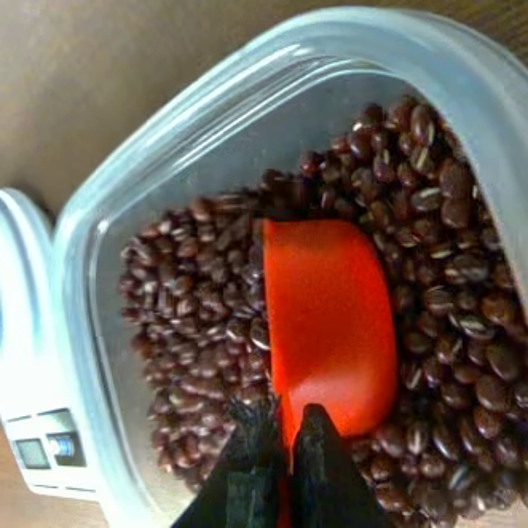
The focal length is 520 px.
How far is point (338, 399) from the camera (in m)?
0.111
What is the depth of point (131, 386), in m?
0.175
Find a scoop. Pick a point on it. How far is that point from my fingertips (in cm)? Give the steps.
Where the fingertips would meet: pixel (294, 429), depth ≈ 9.5 cm
Scoop: pixel (326, 291), depth ≈ 11.5 cm
Ahead = object depth − fingertip depth = 11.5 − 9.5 = 2.0 cm
Right of the fingertips ≈ 0.7 cm
Down from the fingertips ≈ -2.3 cm
Distance = √(ahead² + right² + down²) = √(2.0² + 0.7² + (-2.3)²) = 3.1 cm
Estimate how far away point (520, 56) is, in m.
0.133
